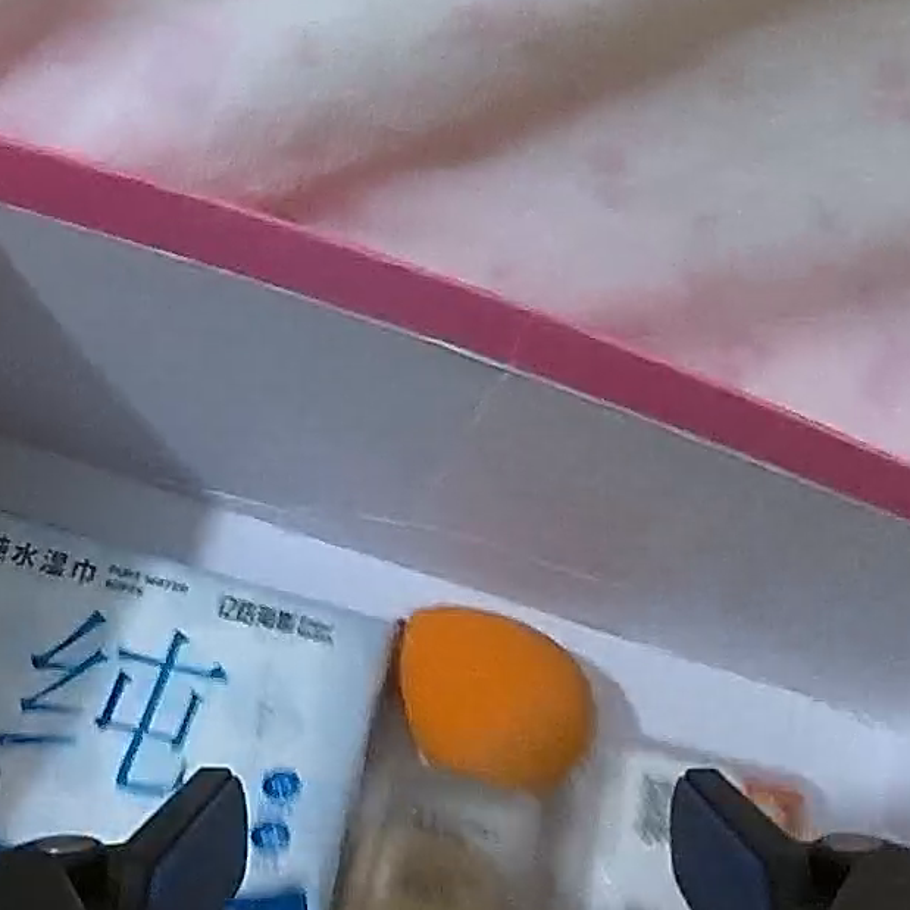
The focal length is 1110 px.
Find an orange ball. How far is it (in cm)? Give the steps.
Position in the image: (497, 706)
Edges: (397, 674), (592, 723)
Size in pixels = √((592 − 397)² + (723 − 674)²) = 201 px
Actual size ≈ 4.4 cm
Distance = focal length × actual size / size in pixels = 1110 × 4.4 / 201 = 24.3 cm
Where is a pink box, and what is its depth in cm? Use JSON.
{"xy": [106, 355], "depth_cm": 21.6}
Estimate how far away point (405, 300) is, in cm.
18.4
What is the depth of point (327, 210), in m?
0.196
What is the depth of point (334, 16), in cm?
17.0
